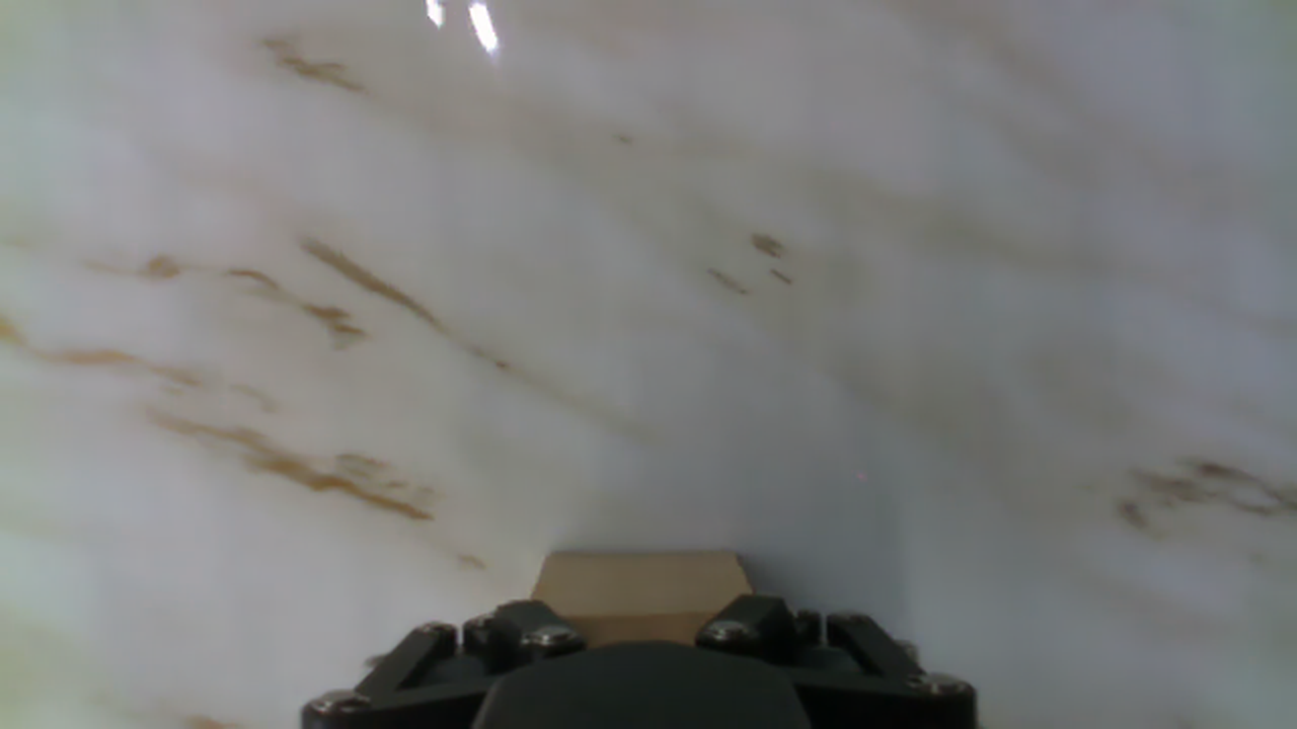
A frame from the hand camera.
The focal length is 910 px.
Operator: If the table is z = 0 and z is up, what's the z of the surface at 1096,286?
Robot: about 0.0 cm
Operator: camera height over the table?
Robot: about 28.5 cm
